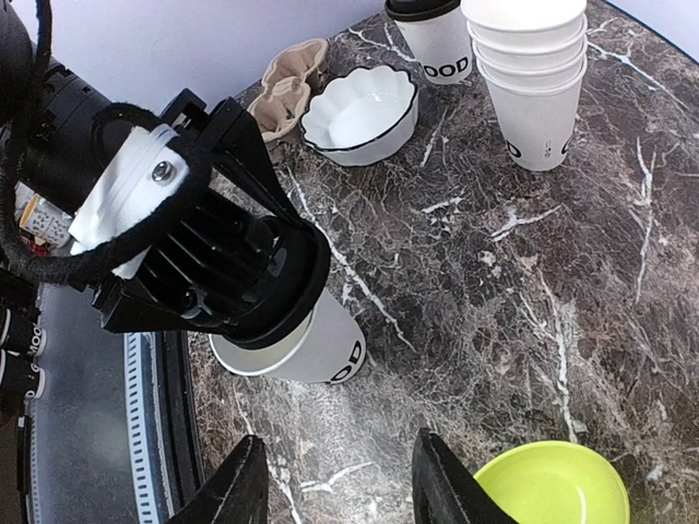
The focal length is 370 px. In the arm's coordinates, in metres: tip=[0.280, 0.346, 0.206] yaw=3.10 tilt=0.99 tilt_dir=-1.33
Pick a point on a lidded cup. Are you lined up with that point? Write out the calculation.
Lidded cup: at (437, 45)
Spot straight below the gripper: (444, 443)
Error right in the image ≈ 0.060 m
Error up in the image ≈ 0.371 m
Image right, in the arm's axes = (cos(yaw), sin(yaw)) = (cos(3.10), sin(3.10)) = (-0.999, 0.042)
Image up, in the arm's axes = (-sin(yaw), cos(yaw)) = (-0.042, -0.999)
Move = error right × image right + error up × image up = 0.060 × (-0.999, 0.042) + 0.371 × (-0.042, -0.999) = (-0.076, -0.368) m
Target = tip + move = (0.280, 0.346) + (-0.076, -0.368) = (0.204, -0.022) m
Distance to move = √((-0.076)² + (-0.368)²) = 0.376 m
Lined up (within 0.02 m)? 0.376 ≥ 0.02, so no
